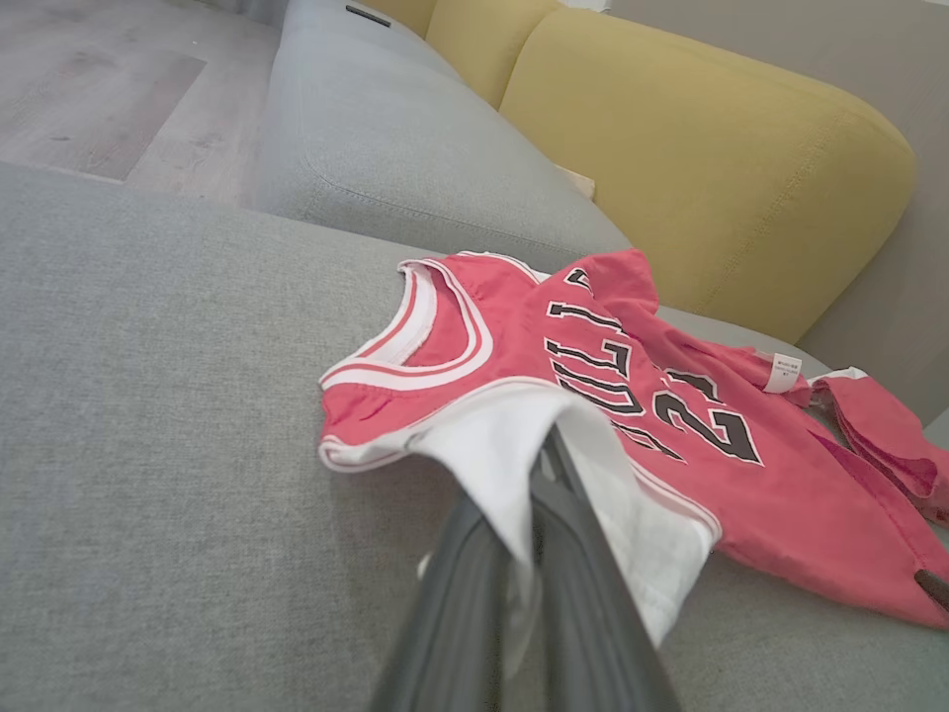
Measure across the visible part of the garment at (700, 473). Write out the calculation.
Actual size: about 36.0 cm
Edge pixels: (398, 313), (924, 592)
Size in pixels = sqrt((924 - 398)^2 + (592 - 313)^2) = 595 px
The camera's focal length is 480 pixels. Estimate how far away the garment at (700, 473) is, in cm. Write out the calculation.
Distance = focal length * actual size / size in pixels = 480 * 36.0 / 595 = 29.0 cm
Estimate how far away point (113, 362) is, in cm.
18.3
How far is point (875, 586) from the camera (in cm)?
26.2
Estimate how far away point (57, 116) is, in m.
1.047
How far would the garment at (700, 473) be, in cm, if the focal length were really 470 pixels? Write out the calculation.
Distance = focal length * actual size / size in pixels = 470 * 36.0 / 595 = 28.4 cm
